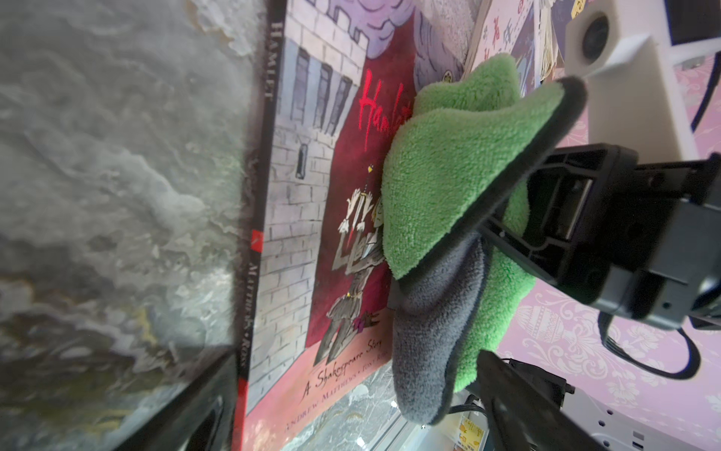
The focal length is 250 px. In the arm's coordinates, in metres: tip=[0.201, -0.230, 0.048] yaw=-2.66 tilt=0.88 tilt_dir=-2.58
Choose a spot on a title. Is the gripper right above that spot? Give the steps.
Title: at (380, 110)
Going straight down, the gripper lands at: (298, 318)
Gap right in the picture ≈ 0.060 m
Gap up in the picture ≈ 0.083 m
Picture right, in the arm's axes = (cos(yaw), sin(yaw)) = (cos(-2.66), sin(-2.66)) = (-0.886, -0.463)
Picture up, in the arm's axes = (-sin(yaw), cos(yaw)) = (0.463, -0.886)
Move = gap right * picture right + gap up * picture up = 0.060 * (-0.886, -0.463) + 0.083 * (0.463, -0.886) = (-0.015, -0.101) m
Target = tip + move = (0.201, -0.230) + (-0.015, -0.101) = (0.186, -0.331) m
Distance to move = sqrt((-0.015)^2 + (-0.101)^2) = 0.102 m
Lined up (within 0.02 m)? 0.102 >= 0.02, so no
